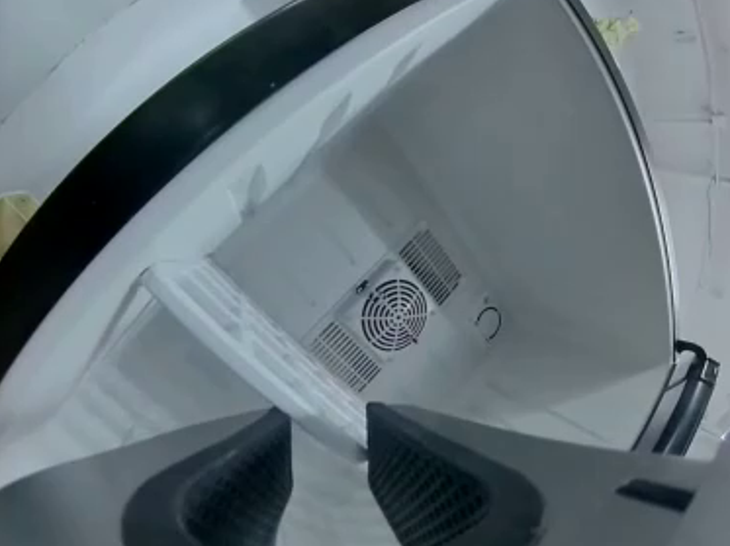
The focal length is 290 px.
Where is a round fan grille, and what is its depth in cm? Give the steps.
Location: (390, 310)
Edge pixels: (394, 278), (394, 351)
Span in the image = 351 - 278 = 73 px
True span ≈ 8.1 cm
Distance = focal length · true span / span in the image = 290 · 8.1 / 73 = 32.2 cm
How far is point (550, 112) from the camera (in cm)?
14.9
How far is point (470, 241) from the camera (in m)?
0.312
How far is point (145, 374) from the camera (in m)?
0.260
